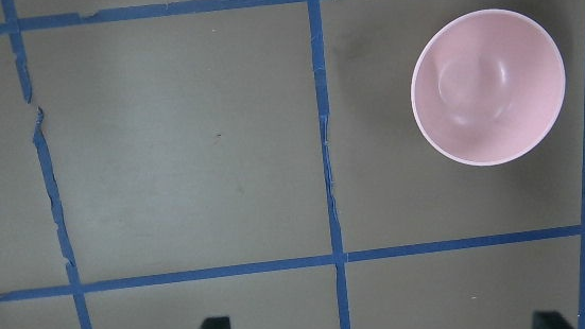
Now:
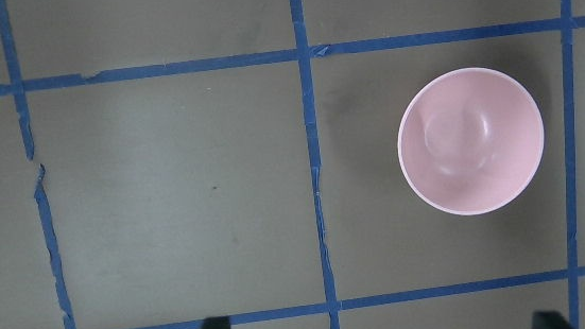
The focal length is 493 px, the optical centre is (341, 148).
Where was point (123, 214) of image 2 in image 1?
[125, 161]
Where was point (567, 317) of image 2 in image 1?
[578, 274]
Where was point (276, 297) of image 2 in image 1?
[282, 248]
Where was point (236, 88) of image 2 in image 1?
[241, 30]
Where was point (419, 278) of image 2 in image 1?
[429, 232]
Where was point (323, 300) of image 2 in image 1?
[329, 252]
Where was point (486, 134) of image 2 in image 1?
[504, 82]
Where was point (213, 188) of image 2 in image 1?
[218, 135]
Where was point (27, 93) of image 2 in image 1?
[23, 33]
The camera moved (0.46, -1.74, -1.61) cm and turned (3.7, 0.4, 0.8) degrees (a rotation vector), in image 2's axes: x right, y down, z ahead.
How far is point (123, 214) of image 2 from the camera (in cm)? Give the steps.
In image 1: (125, 161)
Lens distortion: small
Corrected for the turn = (125, 161) rotated by (-3.7, -0.4, -0.8) degrees = (120, 196)
Parallax in y = 196 - 214 = -18 px
Pixels from centre = 196 - 148 = 48 px
Depth = (focal length · move down - pixels from centre · move ahead) / parallax = (493 · (-1.74) - 48 · (-1.61)) / (-18) = (-857.82 - (-77.28)) / (-18) = -780.54 / (-18) = 43.4 cm
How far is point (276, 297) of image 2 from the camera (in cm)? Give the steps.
In image 1: (282, 248)
Lens distortion: small
Corrected for the turn = (282, 248) rotated by (-3.7, -0.4, -0.8) degrees = (279, 283)
Parallax in y = 283 - 297 = -14 px
Pixels from centre = 283 - 148 = 135 px
Depth = (focal length · move down - pixels from centre · move ahead) / parallax = (493 · (-1.74) - 135 · (-1.61)) / (-14) = (-857.82 - (-217.35)) / (-14) = -640.47 / (-14) = 45.7 cm
